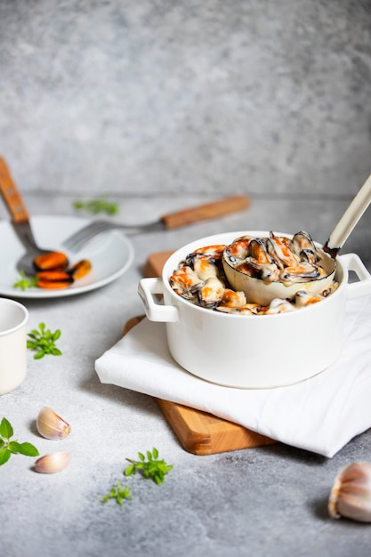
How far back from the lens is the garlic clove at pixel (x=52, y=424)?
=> 0.831 m
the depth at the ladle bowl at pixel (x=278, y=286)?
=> 0.813 m
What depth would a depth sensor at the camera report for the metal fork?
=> 1.198 m
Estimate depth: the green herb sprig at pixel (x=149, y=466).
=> 0.793 m
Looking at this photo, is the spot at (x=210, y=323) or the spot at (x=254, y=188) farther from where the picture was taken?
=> the spot at (x=254, y=188)
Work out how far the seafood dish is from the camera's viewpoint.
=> 0.818 m
